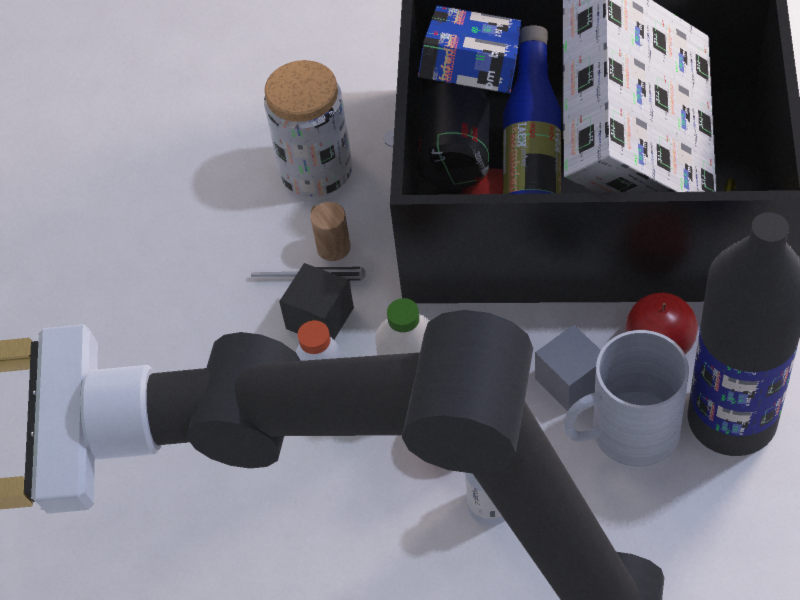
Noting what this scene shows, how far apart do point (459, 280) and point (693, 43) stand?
349mm

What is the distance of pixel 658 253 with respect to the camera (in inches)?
61.29

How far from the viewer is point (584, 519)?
1.10m

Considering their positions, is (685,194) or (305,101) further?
(305,101)

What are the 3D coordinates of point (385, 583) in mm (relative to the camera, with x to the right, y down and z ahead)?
(-14, 266, 1472)

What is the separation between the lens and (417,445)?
985mm

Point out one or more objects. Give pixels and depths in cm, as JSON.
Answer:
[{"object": "jar", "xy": [308, 128], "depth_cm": 163.9}, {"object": "cylinder", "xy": [330, 231], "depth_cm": 164.3}]

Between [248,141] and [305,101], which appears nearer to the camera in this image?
[305,101]

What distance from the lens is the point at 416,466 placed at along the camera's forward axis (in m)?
1.54

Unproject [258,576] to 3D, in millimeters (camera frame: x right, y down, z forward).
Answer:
(-134, 262, 1486)

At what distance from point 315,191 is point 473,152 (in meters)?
0.21

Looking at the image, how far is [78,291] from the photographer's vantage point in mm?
1690

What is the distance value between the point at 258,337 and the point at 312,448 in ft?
1.30

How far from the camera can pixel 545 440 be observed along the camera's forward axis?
1044 mm

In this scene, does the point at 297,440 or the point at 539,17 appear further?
the point at 539,17

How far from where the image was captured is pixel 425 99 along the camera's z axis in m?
1.65

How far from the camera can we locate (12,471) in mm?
1571

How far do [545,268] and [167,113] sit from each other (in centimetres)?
51.6
